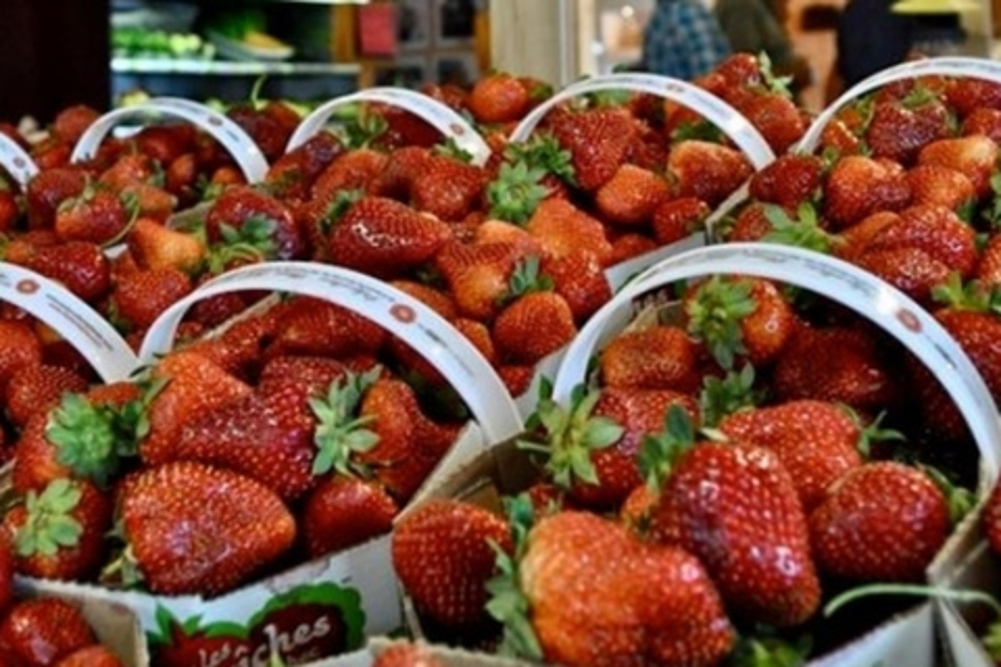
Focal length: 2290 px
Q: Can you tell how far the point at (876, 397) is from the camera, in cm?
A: 62.2 cm.
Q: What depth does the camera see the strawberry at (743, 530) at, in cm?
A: 49.7 cm.
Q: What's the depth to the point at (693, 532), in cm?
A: 49.7 cm.
